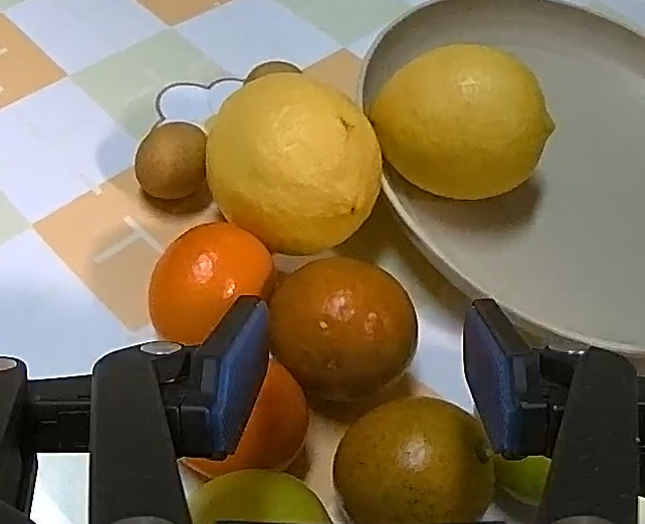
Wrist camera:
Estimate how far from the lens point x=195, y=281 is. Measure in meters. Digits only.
0.216

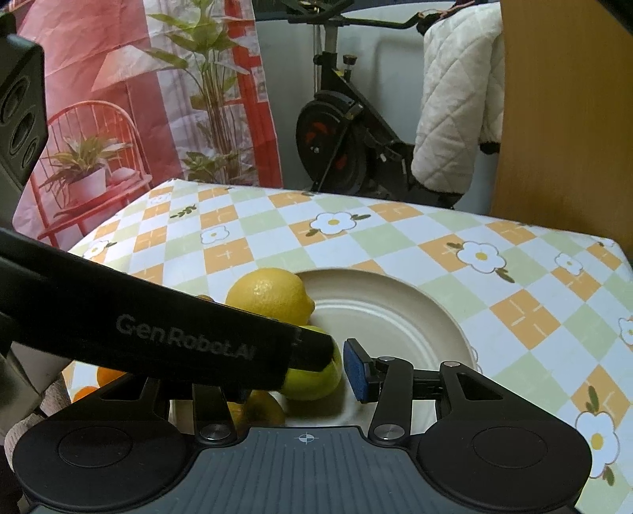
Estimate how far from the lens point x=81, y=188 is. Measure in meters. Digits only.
0.733

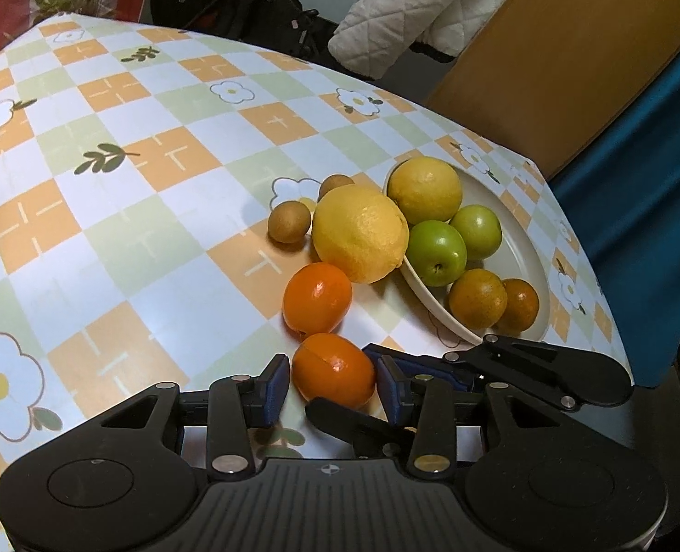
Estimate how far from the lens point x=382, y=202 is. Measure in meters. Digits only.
0.191

